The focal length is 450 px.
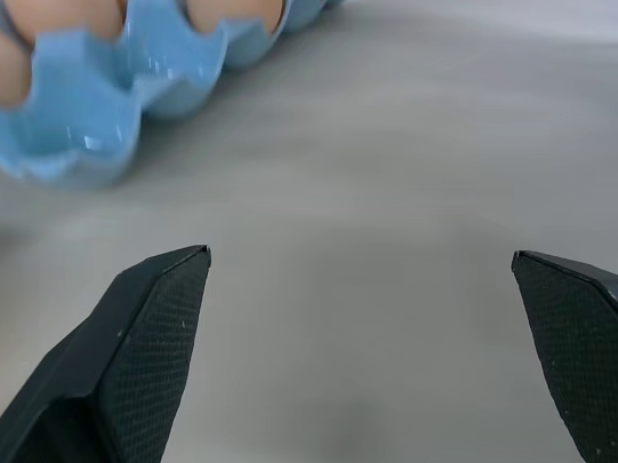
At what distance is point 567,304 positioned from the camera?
0.259 ft

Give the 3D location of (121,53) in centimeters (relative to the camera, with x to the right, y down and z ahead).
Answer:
(-7.5, -7.1, 18.2)

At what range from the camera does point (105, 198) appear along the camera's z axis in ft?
0.568

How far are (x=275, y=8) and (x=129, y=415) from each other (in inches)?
6.97

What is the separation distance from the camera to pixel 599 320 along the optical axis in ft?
0.227

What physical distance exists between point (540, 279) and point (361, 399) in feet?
0.178

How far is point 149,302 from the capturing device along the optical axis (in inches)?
2.76

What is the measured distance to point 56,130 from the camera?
16.2 centimetres

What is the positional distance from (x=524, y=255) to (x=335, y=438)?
61 millimetres

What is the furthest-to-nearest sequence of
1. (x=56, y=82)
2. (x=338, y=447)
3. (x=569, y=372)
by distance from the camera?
1. (x=56, y=82)
2. (x=338, y=447)
3. (x=569, y=372)

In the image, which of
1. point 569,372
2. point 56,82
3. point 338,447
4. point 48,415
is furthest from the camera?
point 56,82

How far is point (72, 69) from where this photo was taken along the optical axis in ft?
0.530

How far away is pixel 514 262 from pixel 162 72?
0.158 meters

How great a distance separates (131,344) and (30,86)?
14.0cm

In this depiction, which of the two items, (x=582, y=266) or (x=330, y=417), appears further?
(x=330, y=417)

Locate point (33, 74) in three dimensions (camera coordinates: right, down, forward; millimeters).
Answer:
(-94, -54, 158)

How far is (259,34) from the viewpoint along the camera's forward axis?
192 mm

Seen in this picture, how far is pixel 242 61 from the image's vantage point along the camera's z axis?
0.677 ft

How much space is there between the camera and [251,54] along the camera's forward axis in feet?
0.662

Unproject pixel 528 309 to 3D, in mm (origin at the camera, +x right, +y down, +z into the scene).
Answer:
(47, 17, 95)

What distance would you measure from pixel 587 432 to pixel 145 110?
17.1 cm

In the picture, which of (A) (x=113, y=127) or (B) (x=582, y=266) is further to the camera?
(A) (x=113, y=127)

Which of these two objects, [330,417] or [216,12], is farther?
[216,12]
